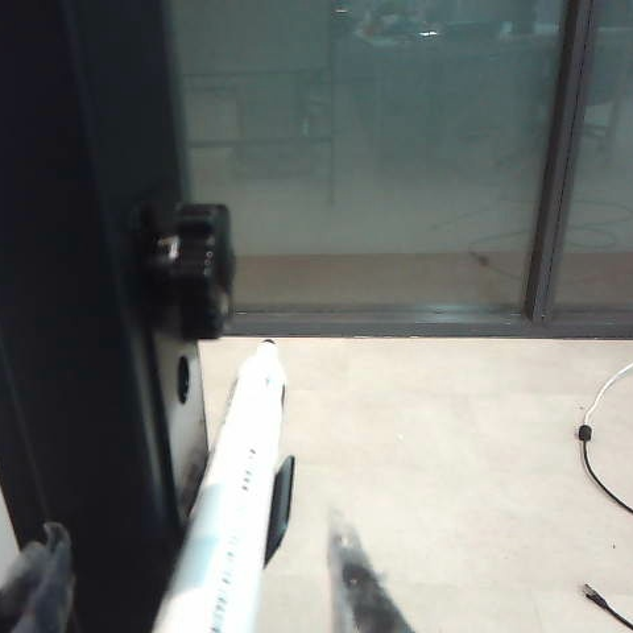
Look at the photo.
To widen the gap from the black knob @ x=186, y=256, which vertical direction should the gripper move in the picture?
down

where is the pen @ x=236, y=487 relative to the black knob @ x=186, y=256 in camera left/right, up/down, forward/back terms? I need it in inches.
right: 0.3 inches / down: 1.6 inches / forward: 1.0 inches

